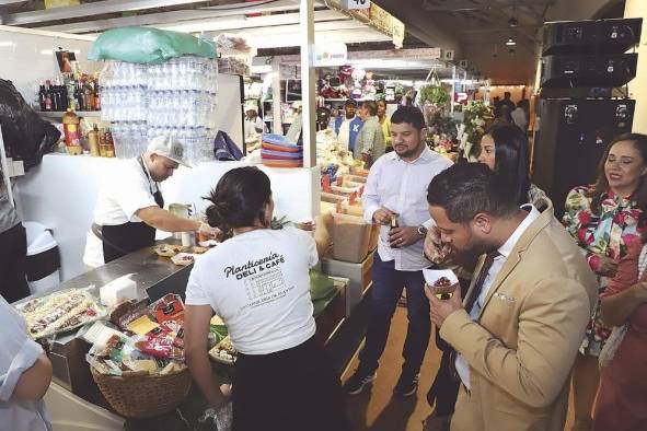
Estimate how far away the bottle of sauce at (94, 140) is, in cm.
386.5
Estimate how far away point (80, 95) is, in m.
4.047
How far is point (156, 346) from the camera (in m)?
1.936
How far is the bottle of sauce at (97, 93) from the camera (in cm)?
402.7
